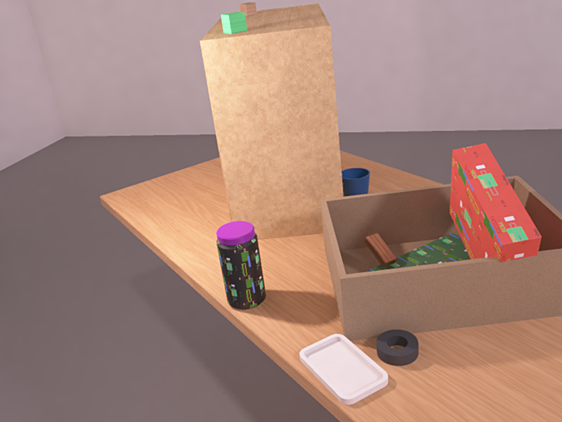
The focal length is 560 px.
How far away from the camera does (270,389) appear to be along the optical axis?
5.966 feet

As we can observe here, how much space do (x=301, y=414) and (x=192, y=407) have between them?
353 mm

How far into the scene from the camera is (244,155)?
117.9cm

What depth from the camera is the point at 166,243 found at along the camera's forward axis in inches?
51.35

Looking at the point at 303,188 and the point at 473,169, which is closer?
the point at 473,169

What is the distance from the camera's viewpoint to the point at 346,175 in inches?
53.50

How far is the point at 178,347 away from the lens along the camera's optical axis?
81.51 inches

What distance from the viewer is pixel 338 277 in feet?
2.89

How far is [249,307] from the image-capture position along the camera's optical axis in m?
1.02

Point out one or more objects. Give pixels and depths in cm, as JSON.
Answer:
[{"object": "cup", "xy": [355, 183], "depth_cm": 130.2}, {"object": "jar", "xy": [241, 264], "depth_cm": 97.9}, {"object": "box", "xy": [489, 208], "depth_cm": 88.4}, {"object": "block", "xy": [380, 250], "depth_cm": 105.1}]

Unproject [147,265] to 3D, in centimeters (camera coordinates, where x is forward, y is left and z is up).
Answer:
(265.9, 63.1, -25.8)

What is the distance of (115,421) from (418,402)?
1.29 m

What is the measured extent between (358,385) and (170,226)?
2.359 ft

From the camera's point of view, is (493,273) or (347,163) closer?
(493,273)

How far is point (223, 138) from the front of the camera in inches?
45.79

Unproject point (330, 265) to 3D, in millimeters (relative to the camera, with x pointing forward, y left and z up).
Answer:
(1058, -93, -103)

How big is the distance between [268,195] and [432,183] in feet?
1.53

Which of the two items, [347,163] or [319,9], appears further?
[347,163]
